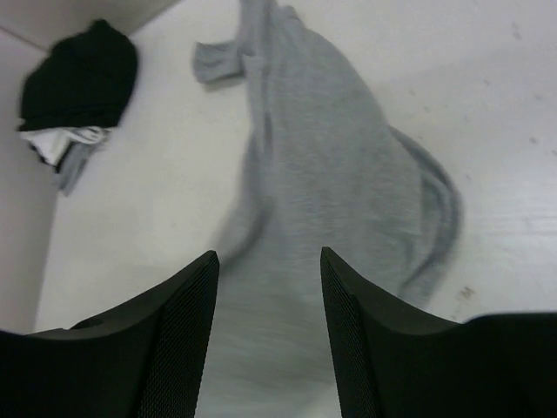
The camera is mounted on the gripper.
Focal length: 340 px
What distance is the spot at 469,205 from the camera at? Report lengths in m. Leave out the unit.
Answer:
0.234
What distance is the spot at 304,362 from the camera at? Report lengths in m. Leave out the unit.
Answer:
0.286
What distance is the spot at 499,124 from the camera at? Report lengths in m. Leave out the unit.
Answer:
0.232
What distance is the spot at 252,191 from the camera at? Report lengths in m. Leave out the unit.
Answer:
0.358
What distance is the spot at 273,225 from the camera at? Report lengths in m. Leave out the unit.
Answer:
0.330
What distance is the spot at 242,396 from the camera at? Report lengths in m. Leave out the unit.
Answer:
0.317
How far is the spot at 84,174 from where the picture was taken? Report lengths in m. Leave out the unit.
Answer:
0.619
